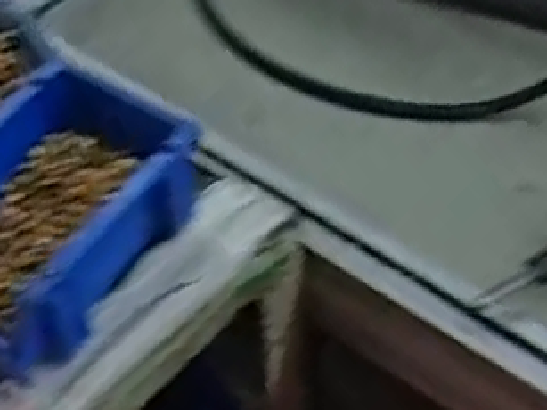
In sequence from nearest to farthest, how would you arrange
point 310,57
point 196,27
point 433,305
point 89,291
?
point 89,291 < point 433,305 < point 196,27 < point 310,57

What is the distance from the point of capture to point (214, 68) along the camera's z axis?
2.436 ft

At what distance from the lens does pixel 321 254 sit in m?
0.637

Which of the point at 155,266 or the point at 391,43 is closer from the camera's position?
the point at 155,266

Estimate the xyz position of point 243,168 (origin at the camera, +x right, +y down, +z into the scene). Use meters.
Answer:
(-0.020, -0.024, 0.679)

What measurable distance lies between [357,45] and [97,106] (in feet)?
1.018

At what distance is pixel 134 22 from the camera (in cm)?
78.6

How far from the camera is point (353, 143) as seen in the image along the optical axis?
2.278ft

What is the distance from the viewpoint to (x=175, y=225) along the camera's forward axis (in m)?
0.589

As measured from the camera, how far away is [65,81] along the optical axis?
1.902 feet

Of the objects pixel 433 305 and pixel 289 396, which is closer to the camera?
pixel 433 305

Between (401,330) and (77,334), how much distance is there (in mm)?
201

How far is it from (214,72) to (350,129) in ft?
0.380

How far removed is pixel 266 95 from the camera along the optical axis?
72.5 cm

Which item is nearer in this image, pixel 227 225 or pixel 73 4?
pixel 227 225

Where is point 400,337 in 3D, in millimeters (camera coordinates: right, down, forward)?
(79, 83, 635)

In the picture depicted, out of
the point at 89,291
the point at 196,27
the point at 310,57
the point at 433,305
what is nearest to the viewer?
the point at 89,291

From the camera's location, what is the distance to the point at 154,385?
0.573 metres

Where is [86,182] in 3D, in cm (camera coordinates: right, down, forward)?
(-10.5, -1.2, 58.3)

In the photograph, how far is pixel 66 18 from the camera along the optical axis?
81.7cm

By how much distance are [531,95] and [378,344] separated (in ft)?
0.628

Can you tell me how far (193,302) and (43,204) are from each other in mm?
100

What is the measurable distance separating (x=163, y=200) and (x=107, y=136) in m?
0.055
